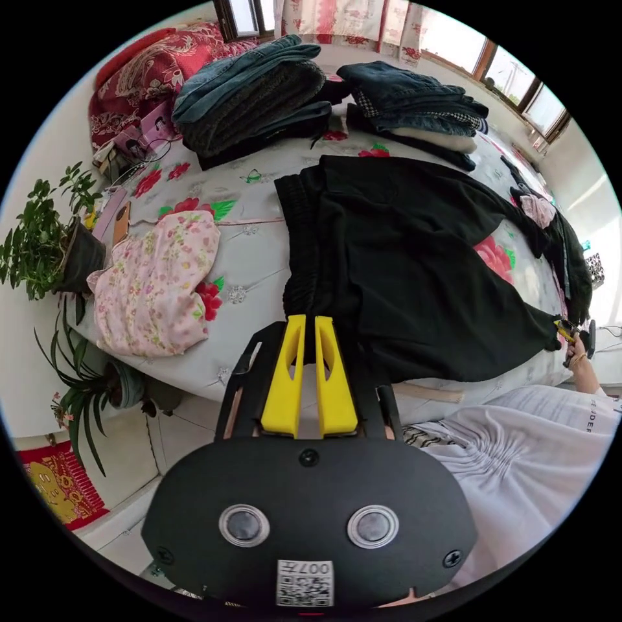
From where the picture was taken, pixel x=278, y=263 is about 0.389 m away.
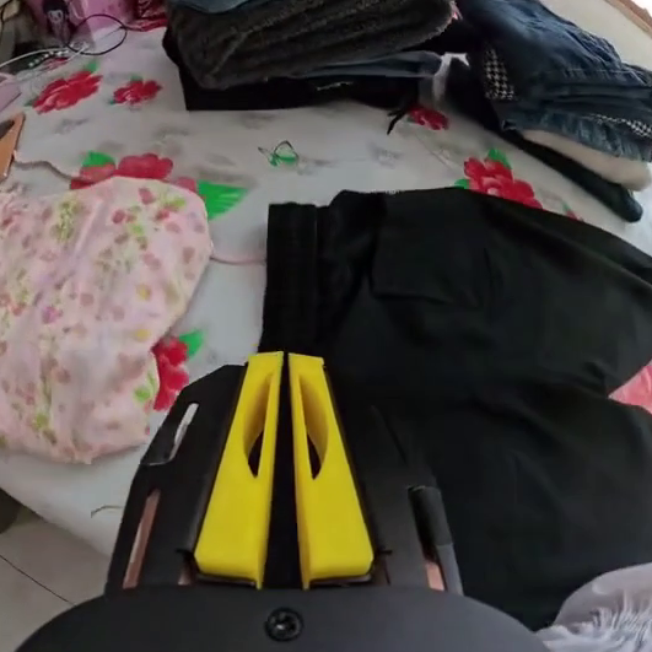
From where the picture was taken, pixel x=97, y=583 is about 0.854 m away.
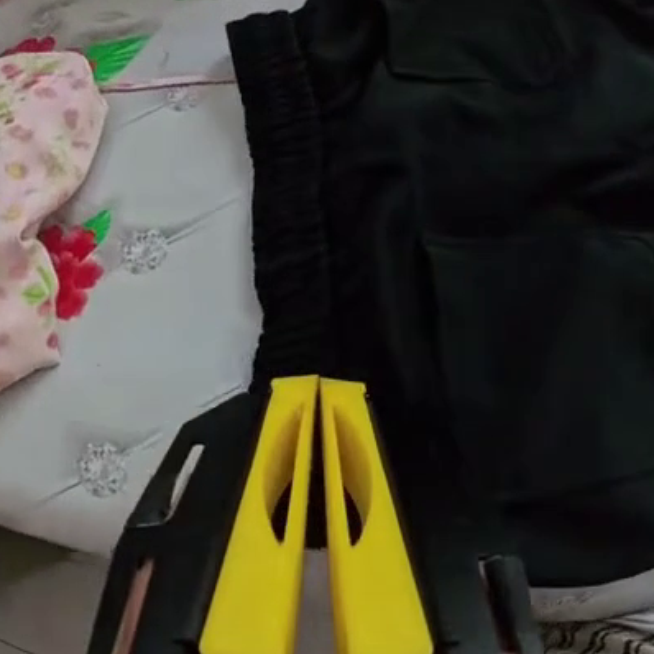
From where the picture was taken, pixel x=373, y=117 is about 0.357 m away.
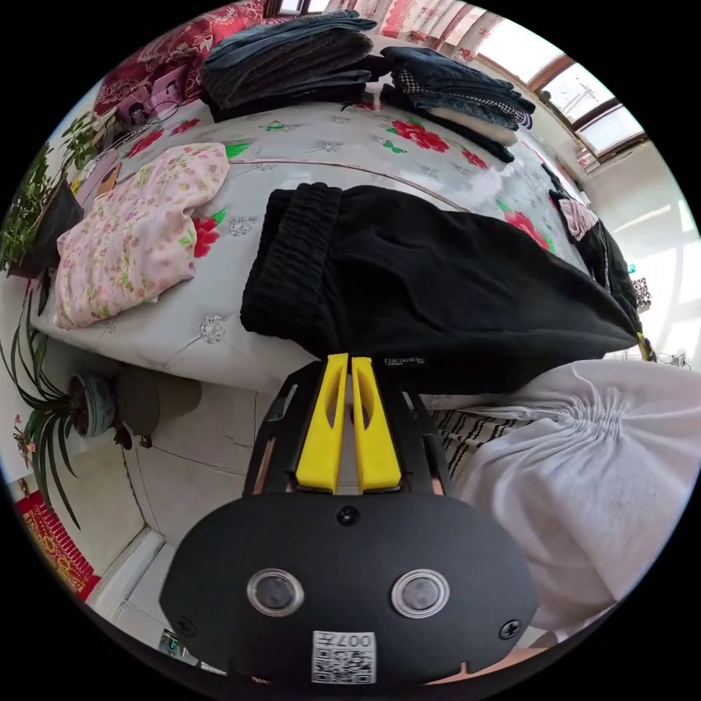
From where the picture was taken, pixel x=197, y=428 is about 0.988 m away.
